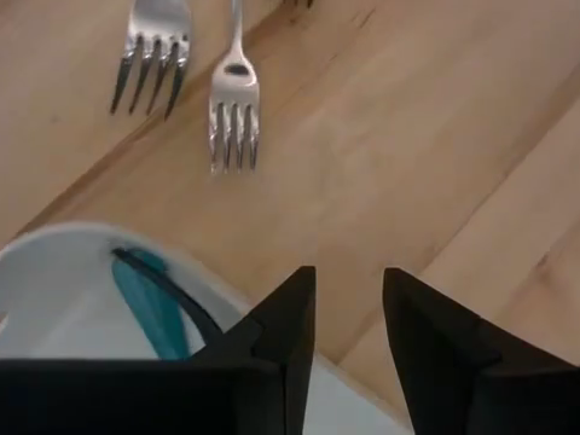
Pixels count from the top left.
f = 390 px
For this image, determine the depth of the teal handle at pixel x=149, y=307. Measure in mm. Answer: 167
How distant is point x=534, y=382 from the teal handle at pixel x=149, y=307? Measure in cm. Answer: 15.2
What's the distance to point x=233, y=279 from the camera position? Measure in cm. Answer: 17.6
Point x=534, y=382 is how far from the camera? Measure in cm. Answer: 4.3
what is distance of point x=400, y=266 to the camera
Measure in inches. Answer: 7.5
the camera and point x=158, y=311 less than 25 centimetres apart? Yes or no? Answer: yes
